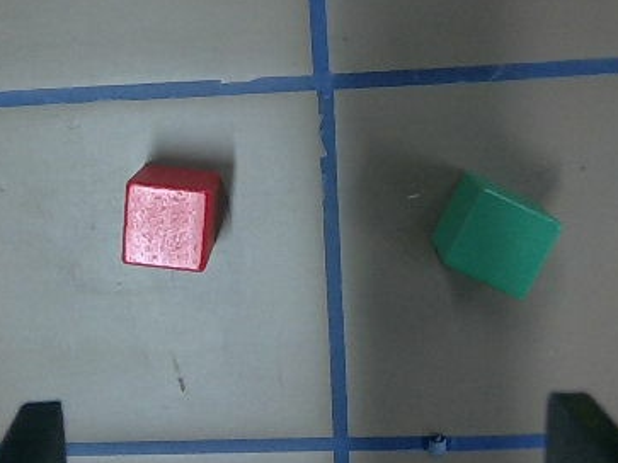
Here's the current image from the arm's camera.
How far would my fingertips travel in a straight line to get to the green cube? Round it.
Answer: 0.31 m
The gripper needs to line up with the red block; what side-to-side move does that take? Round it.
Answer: left by 0.05 m
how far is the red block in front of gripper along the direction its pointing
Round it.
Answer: 0.29 m
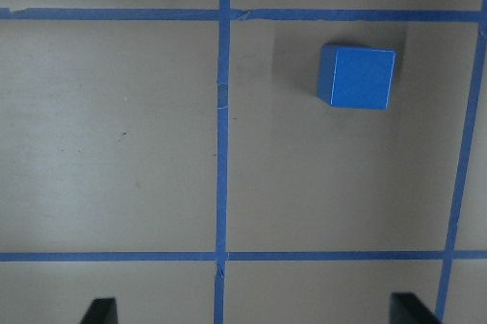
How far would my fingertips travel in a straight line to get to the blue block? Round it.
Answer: 0.26 m
